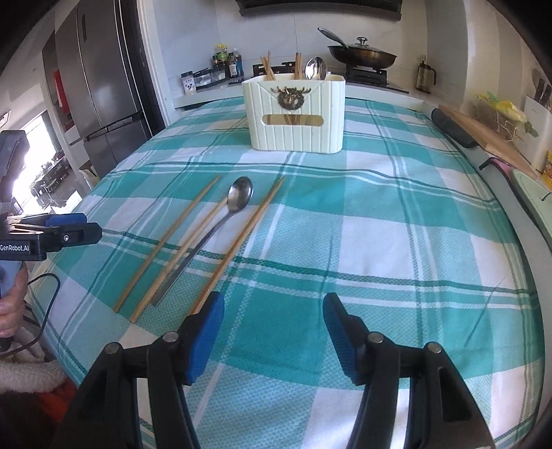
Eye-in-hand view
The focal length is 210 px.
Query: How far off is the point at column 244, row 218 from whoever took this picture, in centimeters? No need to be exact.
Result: About 23 cm from the camera.
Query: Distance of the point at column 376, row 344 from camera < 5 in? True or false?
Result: True.
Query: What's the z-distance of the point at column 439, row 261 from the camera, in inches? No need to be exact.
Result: It's 7 in away.
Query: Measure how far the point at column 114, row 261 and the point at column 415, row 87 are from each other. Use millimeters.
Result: About 1488 mm, straight-line.
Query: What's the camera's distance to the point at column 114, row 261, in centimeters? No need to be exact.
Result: Around 21 cm.
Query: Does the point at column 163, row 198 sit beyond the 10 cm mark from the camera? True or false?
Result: True.
